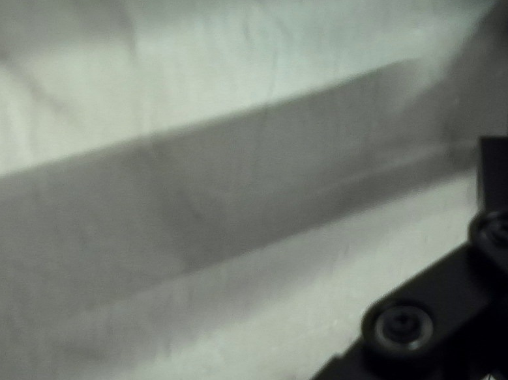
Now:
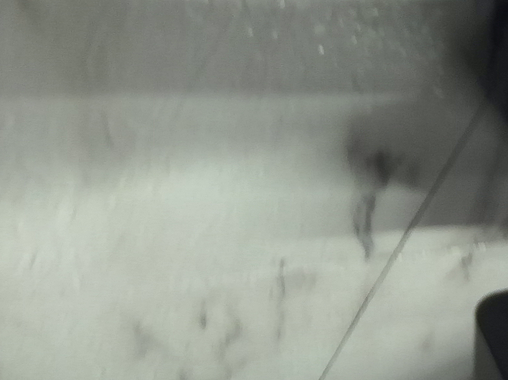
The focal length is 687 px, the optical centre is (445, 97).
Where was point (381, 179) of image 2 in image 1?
hidden
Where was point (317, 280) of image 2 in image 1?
hidden
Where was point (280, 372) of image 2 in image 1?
hidden
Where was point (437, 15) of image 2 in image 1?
out of view
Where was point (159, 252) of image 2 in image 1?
[290, 301]
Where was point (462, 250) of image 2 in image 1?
out of view
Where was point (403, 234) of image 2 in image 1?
out of view
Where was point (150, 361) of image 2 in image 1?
out of view
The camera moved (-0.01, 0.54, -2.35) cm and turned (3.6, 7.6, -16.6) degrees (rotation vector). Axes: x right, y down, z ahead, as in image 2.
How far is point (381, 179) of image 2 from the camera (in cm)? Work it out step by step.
Match in image 1: hidden, so can't triangulate
Depth by eye ≈ 23.8 cm
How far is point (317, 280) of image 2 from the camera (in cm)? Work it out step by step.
Match in image 1: hidden, so can't triangulate
Depth by eye ≈ 27.4 cm
